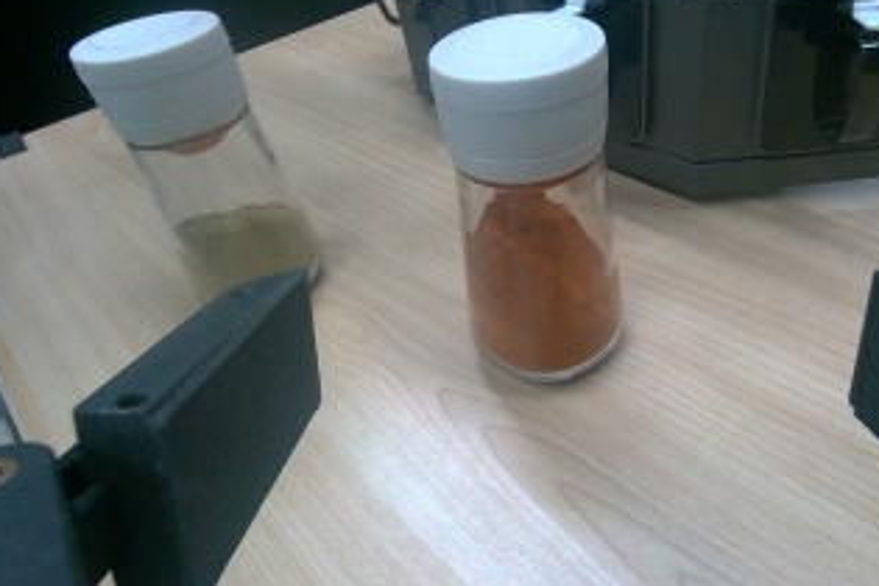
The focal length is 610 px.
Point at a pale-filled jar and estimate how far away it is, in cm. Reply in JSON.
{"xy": [154, 65], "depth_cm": 23.3}
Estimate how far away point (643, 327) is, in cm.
28.5
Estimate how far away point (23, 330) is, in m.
0.332
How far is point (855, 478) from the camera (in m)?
0.216
